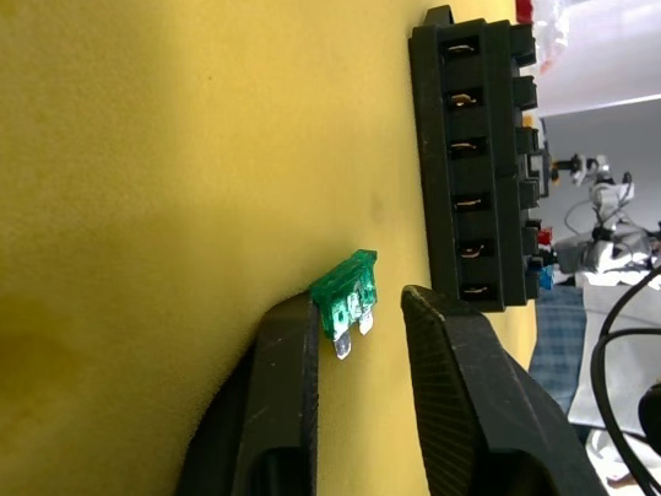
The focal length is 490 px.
<question>Does the green fuse @ column 346, row 296 lie beyond 14 cm of the camera? Write 1 for yes and 0 for no.</question>
<answer>0</answer>
<question>From the spot at column 122, row 73, how far is the green fuse @ column 346, row 296? (Unit: cm)</question>
<answer>5.6 cm.</answer>
<question>From the camera's point of view, which is nearer: the spot at column 498, row 370 or the spot at column 341, row 176?</question>
<answer>The spot at column 498, row 370.</answer>
